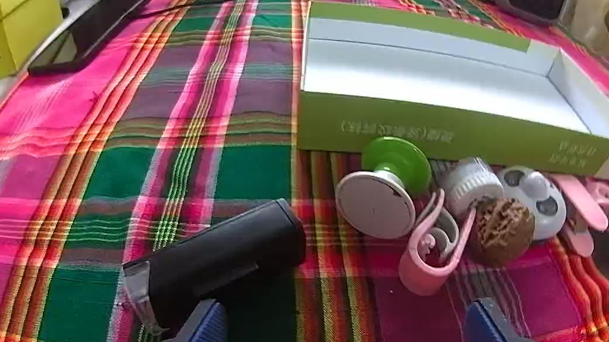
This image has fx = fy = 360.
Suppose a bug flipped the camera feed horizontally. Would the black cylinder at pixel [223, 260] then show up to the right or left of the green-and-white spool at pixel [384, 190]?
Right

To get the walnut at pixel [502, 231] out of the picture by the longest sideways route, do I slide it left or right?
Left

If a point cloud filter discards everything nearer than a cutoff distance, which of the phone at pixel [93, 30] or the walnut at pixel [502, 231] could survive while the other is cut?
The phone

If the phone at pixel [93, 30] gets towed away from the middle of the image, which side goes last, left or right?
Right

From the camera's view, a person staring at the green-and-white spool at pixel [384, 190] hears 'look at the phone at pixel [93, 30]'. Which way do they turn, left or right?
Left

